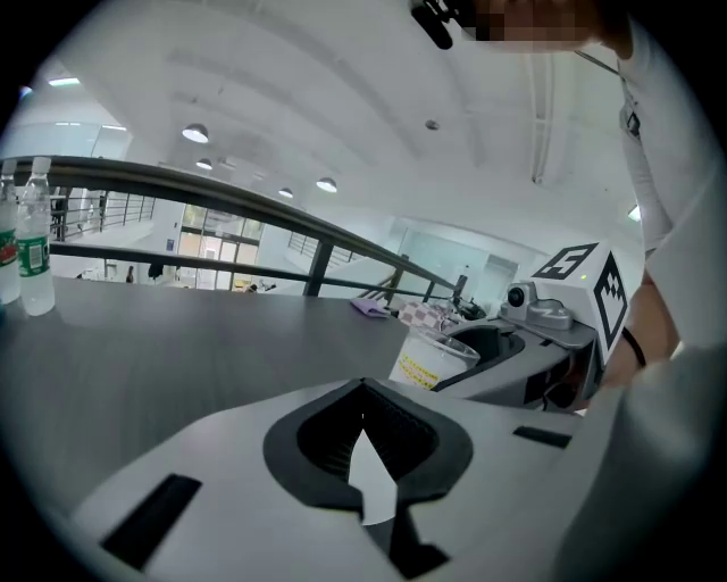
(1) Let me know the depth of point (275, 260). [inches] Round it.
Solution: It's roughly 264in from the lens.
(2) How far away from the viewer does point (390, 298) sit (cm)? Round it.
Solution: Close to 416cm.
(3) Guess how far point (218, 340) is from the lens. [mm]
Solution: Roughly 237mm.
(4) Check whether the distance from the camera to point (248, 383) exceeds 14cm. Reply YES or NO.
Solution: YES.
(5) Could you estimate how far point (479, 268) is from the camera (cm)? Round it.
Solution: 427cm, roughly.
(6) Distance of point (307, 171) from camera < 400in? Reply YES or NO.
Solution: YES.
